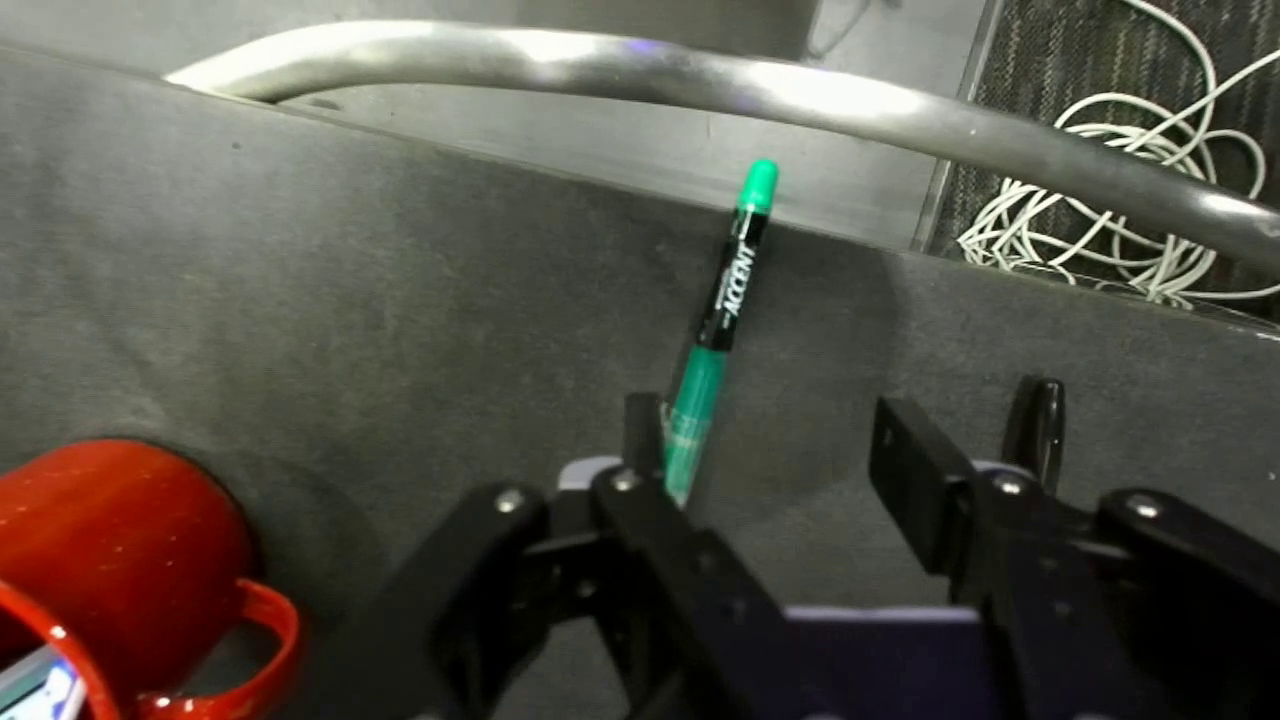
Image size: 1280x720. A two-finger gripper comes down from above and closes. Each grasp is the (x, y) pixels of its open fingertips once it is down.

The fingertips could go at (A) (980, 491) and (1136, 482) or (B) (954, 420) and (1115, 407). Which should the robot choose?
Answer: B

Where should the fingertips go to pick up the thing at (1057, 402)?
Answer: [[983, 422], [1085, 420]]

